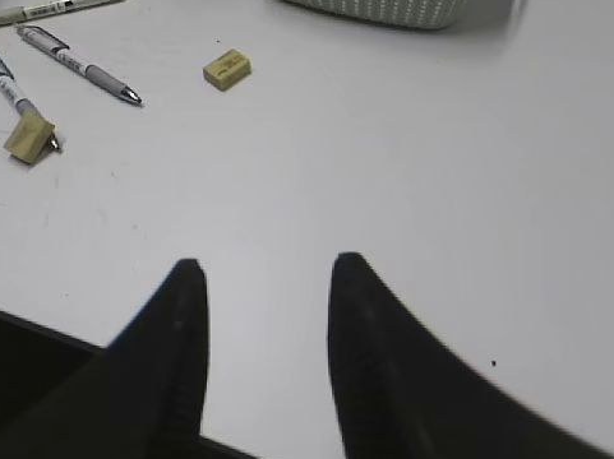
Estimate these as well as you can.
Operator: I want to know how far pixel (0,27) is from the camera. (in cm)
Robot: 50
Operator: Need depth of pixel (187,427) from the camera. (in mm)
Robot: 100
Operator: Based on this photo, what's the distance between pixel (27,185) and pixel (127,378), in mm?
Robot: 375
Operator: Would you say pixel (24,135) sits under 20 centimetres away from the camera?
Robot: No.
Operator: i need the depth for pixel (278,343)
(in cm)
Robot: 35
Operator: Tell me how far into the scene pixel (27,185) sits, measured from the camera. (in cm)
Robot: 41
